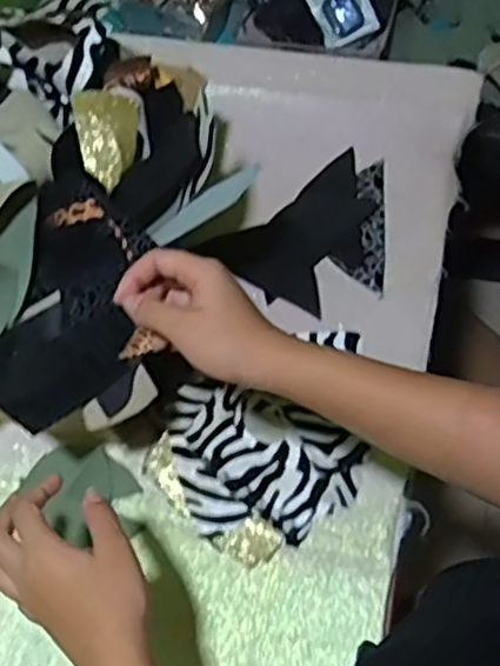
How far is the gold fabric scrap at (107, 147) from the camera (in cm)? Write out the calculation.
Edge pixels: (95, 89), (110, 194)
Physical size ≈ 8.5 cm
Size in the image = √((110 - 95)² + (194 - 89)²) = 106 px
Focal length ≈ 750 px
Depth = focal length × physical size / size in the image = 750 × 8.5 / 106 = 60.1 cm
